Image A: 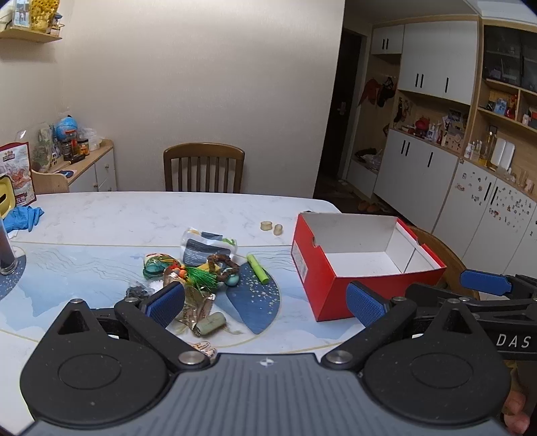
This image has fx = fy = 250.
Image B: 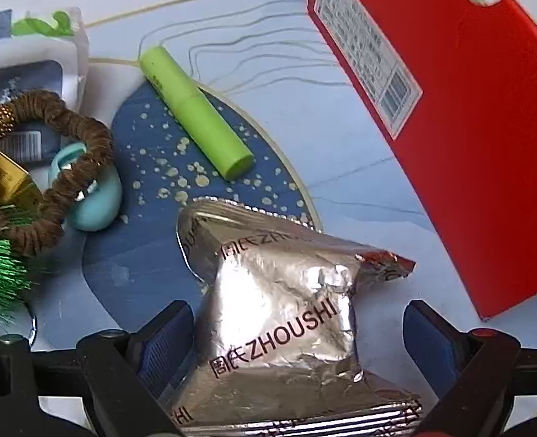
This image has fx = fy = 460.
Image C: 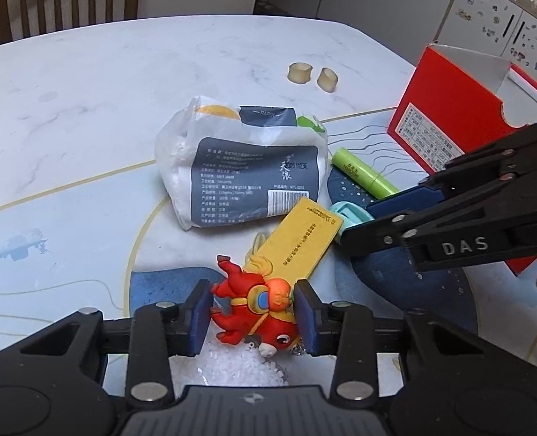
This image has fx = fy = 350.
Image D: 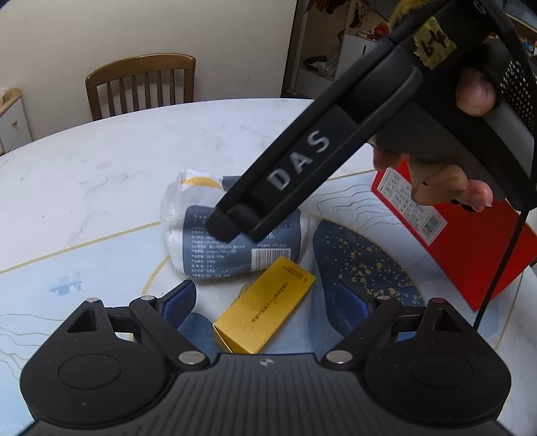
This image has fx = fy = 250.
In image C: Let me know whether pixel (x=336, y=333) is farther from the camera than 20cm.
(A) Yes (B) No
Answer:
B
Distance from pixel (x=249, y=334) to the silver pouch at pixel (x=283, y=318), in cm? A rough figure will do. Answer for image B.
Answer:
1cm
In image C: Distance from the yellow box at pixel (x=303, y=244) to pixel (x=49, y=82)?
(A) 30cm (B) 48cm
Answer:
A
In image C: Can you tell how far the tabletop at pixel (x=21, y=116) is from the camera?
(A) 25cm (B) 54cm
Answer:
A
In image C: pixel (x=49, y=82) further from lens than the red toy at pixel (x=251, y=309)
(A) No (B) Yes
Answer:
B
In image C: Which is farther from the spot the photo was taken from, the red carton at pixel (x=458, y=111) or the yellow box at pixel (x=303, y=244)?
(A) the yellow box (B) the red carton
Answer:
B
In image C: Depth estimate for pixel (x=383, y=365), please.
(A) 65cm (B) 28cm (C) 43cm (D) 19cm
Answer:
D
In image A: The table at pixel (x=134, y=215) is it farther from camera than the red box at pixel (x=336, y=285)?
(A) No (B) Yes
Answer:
B
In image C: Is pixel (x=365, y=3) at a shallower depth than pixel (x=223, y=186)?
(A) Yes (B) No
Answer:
B
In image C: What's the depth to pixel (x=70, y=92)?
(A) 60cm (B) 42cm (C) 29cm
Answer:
C
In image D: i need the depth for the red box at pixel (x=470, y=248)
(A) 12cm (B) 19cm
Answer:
B
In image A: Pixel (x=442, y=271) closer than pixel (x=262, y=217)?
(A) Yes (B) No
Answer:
A
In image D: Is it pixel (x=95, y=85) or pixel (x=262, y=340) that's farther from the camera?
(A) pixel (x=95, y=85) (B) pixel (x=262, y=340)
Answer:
A
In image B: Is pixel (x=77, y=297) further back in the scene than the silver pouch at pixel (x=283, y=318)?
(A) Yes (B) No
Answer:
A
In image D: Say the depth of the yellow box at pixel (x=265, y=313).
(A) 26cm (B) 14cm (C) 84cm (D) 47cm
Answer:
B
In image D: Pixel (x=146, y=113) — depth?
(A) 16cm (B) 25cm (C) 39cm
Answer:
C
